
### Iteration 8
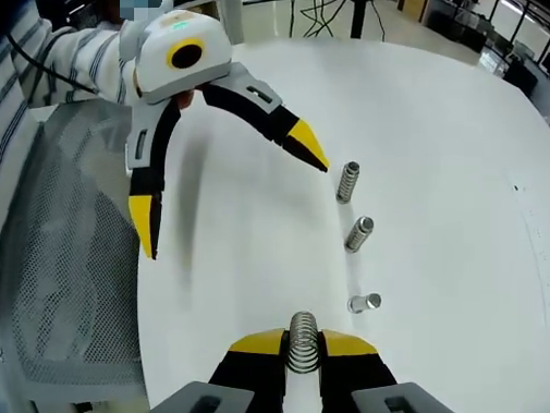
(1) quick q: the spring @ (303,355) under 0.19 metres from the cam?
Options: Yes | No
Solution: Yes

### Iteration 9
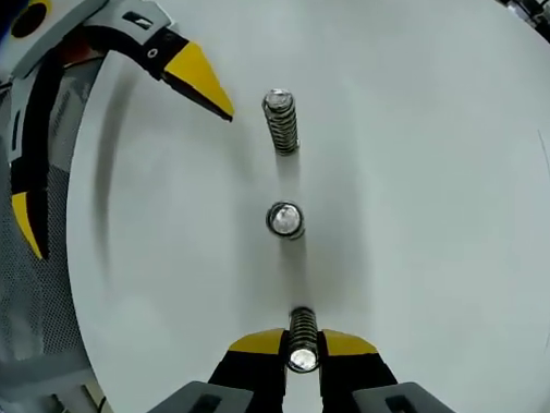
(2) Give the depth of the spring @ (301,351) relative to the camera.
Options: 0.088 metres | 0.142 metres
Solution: 0.088 metres
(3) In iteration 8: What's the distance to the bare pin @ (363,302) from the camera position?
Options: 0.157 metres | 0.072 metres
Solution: 0.157 metres
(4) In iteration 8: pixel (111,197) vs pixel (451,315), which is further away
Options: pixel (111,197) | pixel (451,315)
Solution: pixel (111,197)
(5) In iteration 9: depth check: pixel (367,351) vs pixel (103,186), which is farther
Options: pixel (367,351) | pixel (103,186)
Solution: pixel (103,186)
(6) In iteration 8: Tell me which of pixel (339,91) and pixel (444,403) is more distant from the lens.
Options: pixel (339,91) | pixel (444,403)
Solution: pixel (339,91)
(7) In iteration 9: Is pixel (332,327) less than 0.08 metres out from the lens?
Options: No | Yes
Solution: No
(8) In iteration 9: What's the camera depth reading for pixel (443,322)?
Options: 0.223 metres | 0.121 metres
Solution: 0.121 metres
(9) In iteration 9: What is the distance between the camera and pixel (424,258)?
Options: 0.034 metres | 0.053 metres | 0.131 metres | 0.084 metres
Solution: 0.131 metres
